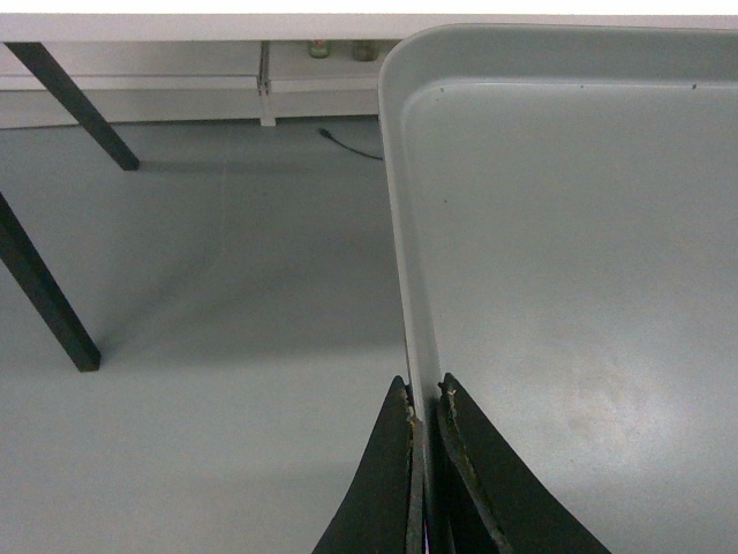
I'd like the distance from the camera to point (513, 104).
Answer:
6.2 in.
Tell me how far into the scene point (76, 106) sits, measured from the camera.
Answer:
37.3 in.
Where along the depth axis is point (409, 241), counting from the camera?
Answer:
4.9 in.
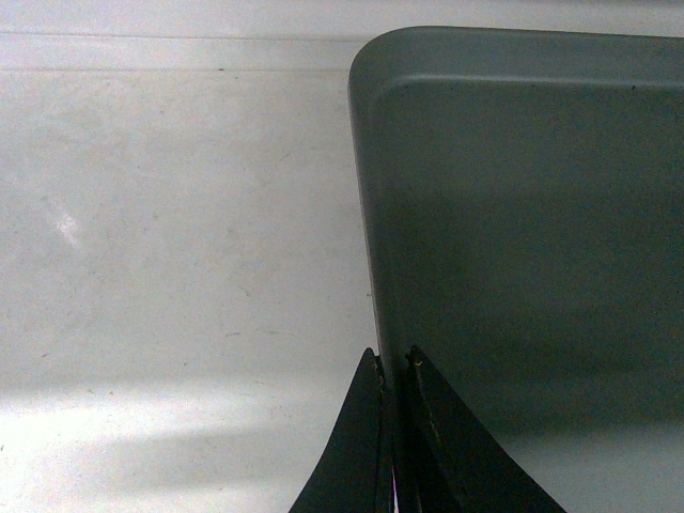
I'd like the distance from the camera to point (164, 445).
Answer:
6.3 in.
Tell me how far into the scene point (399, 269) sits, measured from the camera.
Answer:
4.7 in.
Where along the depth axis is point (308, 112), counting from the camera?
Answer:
10.6 in.
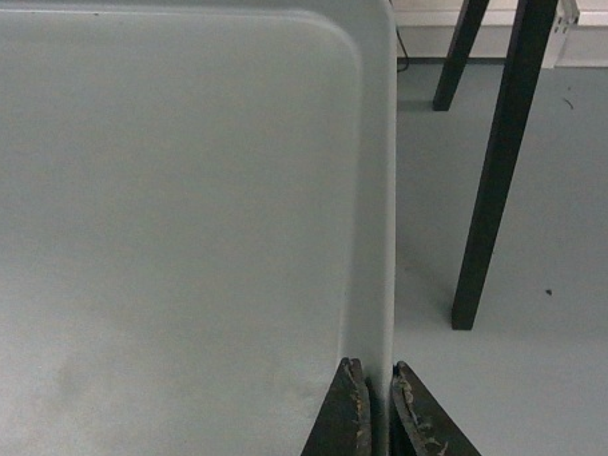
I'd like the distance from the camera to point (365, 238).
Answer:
4.7 in.
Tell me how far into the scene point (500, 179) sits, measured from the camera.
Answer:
30.5 in.
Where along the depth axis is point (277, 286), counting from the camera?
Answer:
4.7 in.
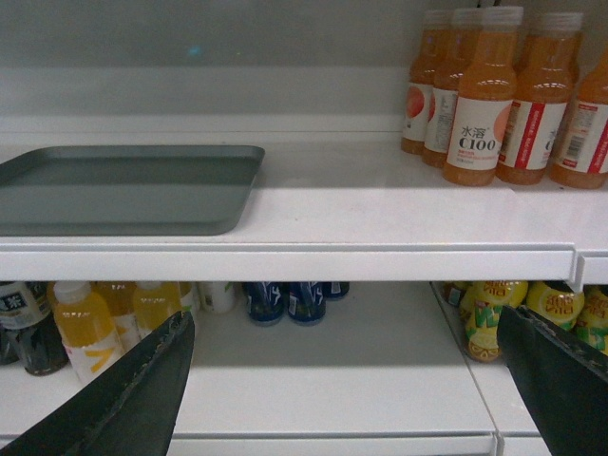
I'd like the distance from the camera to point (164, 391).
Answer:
3.3 in.
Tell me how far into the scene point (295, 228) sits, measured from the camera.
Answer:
15.2 in.
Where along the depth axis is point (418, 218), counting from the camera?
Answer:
16.1 in.
